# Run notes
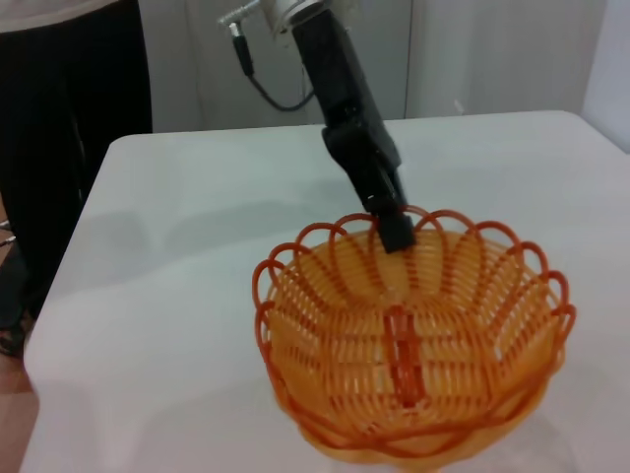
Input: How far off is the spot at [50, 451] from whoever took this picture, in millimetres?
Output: 357 mm.
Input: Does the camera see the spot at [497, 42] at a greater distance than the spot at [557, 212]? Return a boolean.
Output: True
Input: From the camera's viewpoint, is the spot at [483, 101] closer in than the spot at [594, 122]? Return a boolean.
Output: False
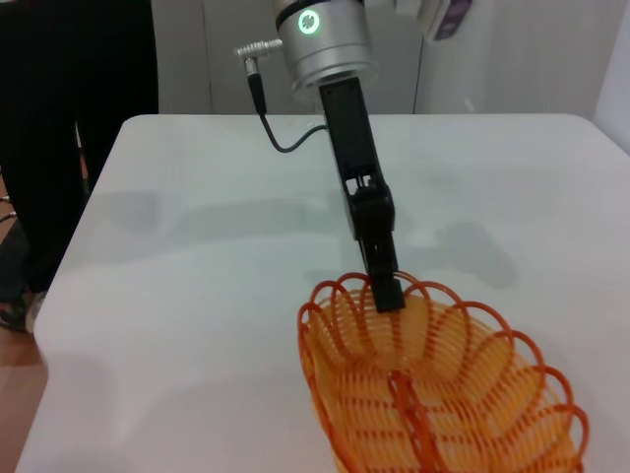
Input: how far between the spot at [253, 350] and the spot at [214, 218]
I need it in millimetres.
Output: 175 mm.
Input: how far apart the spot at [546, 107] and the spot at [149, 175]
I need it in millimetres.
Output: 631 mm.
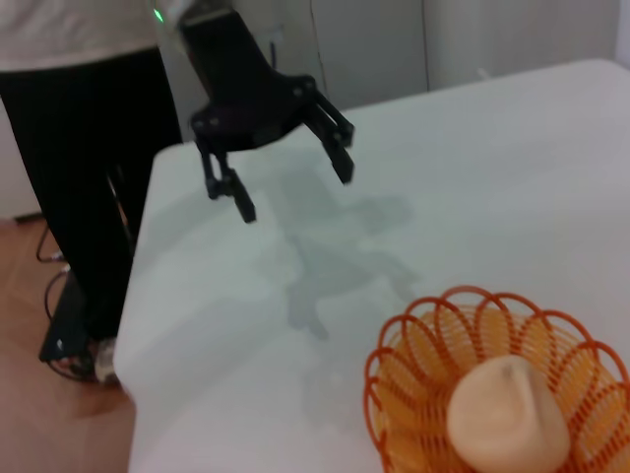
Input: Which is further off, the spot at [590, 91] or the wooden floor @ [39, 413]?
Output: The wooden floor @ [39, 413].
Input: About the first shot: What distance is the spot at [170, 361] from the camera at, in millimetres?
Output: 420 mm.
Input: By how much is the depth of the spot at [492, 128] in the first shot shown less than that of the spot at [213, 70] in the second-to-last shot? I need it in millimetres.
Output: 625 mm.
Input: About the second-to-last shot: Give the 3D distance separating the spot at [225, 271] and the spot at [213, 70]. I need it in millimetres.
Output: 1006 mm.
